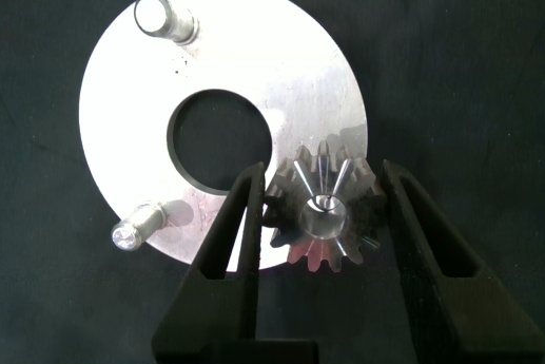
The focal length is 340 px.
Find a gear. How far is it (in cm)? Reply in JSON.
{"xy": [324, 195], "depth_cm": 10.5}
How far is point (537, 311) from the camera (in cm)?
18.1
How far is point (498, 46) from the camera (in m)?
0.140
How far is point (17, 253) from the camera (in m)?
0.202
